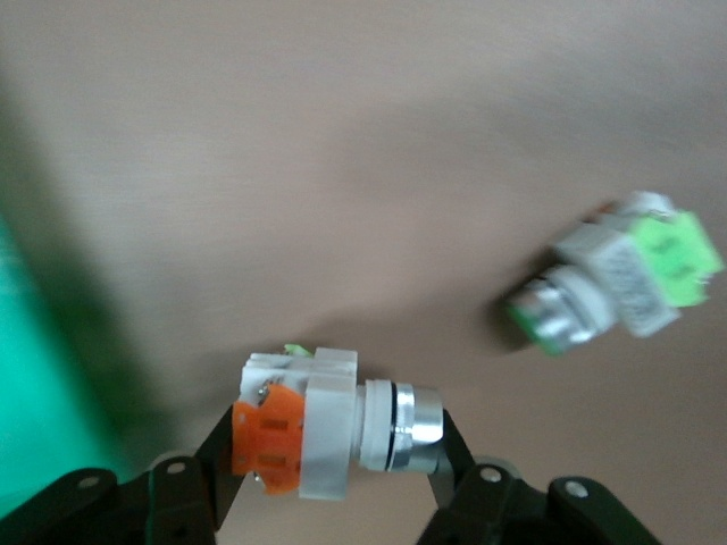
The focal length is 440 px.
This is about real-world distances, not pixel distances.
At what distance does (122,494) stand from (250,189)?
0.345ft

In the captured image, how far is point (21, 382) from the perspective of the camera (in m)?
0.15

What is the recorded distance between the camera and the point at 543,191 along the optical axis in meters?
0.17

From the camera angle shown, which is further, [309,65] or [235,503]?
[235,503]

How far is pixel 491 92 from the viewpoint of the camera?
0.516 ft

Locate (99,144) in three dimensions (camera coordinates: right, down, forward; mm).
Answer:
(-98, -49, 160)

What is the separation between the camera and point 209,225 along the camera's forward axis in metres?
0.17

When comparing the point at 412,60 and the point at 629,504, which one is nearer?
the point at 412,60

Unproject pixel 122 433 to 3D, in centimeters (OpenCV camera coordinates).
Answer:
(-10.6, 6.7, 18.8)

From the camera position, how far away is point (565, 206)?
168 millimetres

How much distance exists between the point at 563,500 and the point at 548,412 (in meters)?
0.09

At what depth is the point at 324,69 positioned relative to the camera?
0.15 m

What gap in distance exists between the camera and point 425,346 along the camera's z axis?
18.1cm

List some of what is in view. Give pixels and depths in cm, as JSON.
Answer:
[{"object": "silver-grey orange-ended button", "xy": [329, 426], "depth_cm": 12.3}]

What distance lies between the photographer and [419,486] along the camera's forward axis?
0.20 m

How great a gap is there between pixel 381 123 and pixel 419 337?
0.278ft
